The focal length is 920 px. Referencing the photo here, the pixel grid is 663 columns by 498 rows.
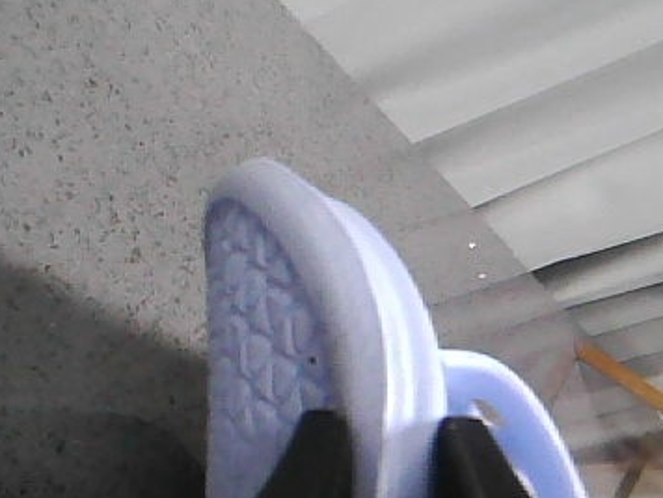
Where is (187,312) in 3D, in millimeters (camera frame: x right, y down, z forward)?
(-55, 24, 358)

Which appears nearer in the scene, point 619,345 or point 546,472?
point 546,472

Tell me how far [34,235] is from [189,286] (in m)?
0.080

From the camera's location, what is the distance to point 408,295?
122mm

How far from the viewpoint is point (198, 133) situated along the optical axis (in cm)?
40.8

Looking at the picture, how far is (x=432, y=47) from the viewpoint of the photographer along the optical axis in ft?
2.008

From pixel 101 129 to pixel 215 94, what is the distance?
0.098 m

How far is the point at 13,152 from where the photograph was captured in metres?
0.299

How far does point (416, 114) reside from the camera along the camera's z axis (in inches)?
26.31

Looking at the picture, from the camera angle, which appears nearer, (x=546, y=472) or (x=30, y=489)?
(x=546, y=472)

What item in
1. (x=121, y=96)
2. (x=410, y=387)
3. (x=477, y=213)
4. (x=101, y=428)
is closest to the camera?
(x=410, y=387)

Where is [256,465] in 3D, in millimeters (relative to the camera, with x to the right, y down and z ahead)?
(-11, 31, 133)

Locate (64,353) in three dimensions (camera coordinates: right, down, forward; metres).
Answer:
(-0.082, 0.032, 0.293)

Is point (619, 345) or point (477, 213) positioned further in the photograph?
point (619, 345)

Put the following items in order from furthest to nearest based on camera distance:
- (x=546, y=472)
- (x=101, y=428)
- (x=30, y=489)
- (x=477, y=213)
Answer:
1. (x=477, y=213)
2. (x=101, y=428)
3. (x=30, y=489)
4. (x=546, y=472)

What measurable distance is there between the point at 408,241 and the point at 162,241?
28.6 cm

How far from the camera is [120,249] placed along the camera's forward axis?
1.094ft

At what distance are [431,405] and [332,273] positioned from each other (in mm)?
23

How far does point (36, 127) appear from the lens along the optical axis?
12.30 inches

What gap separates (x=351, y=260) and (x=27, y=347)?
0.184 metres

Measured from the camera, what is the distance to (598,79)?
2.179ft

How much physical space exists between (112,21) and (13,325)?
14.9 centimetres

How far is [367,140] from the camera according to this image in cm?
60.9
